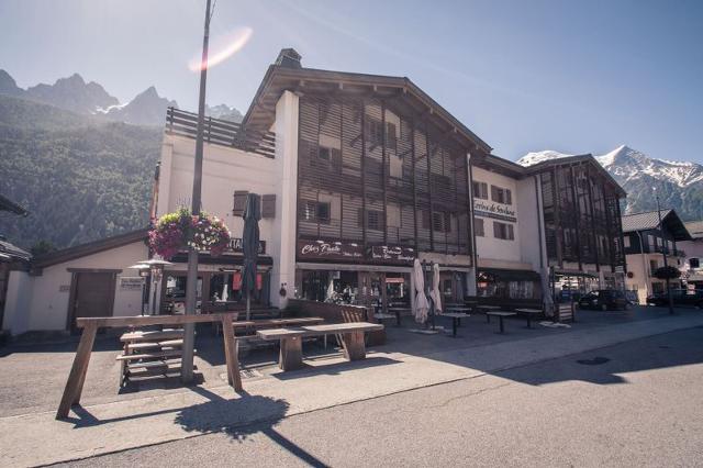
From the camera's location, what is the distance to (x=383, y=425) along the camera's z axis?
4.44 m

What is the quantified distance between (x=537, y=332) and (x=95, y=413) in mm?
13868

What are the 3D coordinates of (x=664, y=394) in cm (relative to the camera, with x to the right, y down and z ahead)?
(520, 268, 574)

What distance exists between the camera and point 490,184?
27.1 meters

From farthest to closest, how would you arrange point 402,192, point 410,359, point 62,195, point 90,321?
point 62,195 → point 402,192 → point 410,359 → point 90,321

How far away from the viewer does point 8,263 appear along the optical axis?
40.9 ft

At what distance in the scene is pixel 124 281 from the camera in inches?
580

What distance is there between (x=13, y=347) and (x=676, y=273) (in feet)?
128

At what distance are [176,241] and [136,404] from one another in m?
2.86

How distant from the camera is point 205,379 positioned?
6953 mm

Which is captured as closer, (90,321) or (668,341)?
(90,321)

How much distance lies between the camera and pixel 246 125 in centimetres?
2075

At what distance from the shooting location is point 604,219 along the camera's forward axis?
112 feet

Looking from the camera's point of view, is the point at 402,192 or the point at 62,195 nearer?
the point at 402,192

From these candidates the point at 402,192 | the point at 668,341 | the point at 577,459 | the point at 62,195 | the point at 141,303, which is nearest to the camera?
the point at 577,459

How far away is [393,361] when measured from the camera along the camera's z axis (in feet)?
26.9

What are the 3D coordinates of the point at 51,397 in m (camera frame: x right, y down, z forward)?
(-5.25, 2.85, 6.03)

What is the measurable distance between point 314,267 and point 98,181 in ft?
282

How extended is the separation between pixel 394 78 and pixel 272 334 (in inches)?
653

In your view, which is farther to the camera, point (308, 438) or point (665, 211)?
point (665, 211)

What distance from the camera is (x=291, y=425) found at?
4.43m

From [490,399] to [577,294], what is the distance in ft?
92.9

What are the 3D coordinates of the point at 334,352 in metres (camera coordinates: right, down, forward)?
(-0.47, 3.28, 9.58)
